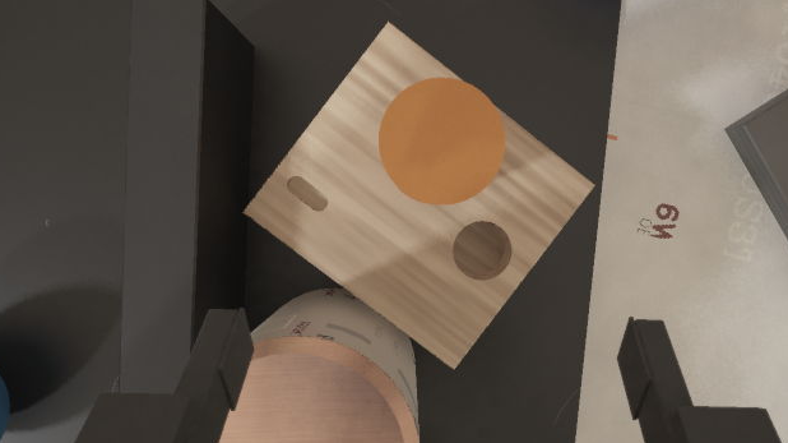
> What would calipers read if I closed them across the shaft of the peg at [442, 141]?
3.8 centimeters
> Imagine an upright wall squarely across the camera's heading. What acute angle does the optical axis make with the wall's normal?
88°
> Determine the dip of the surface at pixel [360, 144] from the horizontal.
0°
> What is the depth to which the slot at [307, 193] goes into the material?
0.4 centimeters
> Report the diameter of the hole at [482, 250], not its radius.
2.3 centimeters
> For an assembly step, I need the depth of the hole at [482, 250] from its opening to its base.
1.9 centimeters
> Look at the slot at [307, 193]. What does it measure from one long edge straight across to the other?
0.7 centimeters
